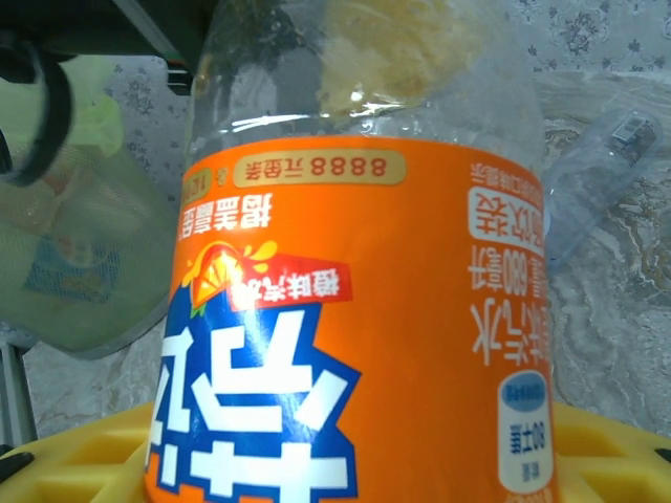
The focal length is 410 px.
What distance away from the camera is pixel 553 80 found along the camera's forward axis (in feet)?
1.623

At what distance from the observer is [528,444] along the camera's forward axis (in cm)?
5.2

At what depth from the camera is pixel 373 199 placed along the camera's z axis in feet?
0.178

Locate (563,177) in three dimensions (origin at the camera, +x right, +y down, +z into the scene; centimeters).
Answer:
(19.2, -6.3, 34.4)

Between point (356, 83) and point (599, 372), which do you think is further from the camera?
point (599, 372)

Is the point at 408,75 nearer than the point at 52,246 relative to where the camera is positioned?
Yes

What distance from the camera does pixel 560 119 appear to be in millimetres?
439

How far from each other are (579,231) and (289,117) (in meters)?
0.338

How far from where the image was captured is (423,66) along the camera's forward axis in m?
0.068

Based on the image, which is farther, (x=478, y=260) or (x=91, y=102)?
(x=91, y=102)

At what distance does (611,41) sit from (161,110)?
606 mm

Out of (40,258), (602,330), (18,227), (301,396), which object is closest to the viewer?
(301,396)

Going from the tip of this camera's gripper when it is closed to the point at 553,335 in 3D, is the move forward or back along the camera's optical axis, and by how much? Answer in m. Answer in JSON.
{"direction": "forward", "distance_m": 0.190}

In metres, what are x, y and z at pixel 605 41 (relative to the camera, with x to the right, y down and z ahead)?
(0.309, -0.243, 0.467)

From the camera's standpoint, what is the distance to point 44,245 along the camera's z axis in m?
0.368

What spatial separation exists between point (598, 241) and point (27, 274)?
496 millimetres

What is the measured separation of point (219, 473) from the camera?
0.049 metres

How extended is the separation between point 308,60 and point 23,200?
37.1 centimetres

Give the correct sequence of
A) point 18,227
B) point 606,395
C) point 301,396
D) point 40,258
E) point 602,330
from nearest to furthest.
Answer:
point 301,396, point 606,395, point 602,330, point 18,227, point 40,258

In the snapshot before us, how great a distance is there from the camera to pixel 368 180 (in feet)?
0.181

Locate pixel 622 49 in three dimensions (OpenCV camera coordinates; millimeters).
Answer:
(325, -231, 462)

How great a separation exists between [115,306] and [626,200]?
498mm

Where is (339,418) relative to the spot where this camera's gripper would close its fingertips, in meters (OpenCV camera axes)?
(-0.001, -0.016, -0.046)

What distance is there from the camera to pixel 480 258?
56 mm

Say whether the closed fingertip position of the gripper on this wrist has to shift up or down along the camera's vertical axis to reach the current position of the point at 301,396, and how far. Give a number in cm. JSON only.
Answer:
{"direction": "up", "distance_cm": 1.8}

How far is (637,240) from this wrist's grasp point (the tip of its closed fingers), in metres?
0.315

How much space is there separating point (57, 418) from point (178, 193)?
0.373 metres
